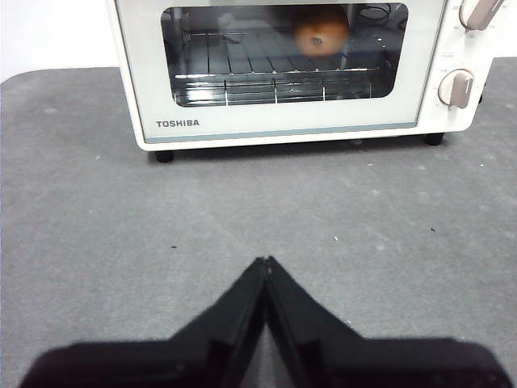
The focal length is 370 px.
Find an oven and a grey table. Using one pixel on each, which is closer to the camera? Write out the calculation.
Oven: at (283, 128), depth ~ 38.7 cm
Grey table: at (122, 225), depth ~ 32.0 cm
Compare the depths: 32.0 < 38.7
Closer: grey table
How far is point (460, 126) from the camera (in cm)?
40.8
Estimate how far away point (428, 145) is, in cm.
44.1
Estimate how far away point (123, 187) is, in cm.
36.8
